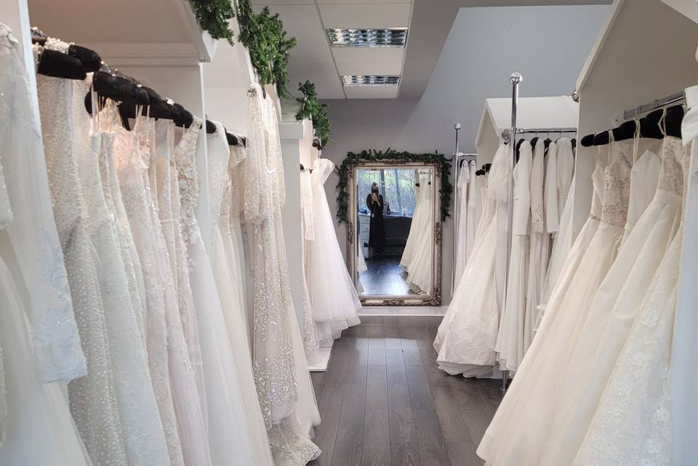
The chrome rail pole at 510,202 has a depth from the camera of 390.3 centimetres.
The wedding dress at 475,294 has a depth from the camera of 427.0 centimetres.
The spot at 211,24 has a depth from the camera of 242.3 centimetres.
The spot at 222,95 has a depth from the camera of 313.2 centimetres.
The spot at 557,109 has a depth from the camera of 419.1 centimetres.
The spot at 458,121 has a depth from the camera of 603.3 centimetres.
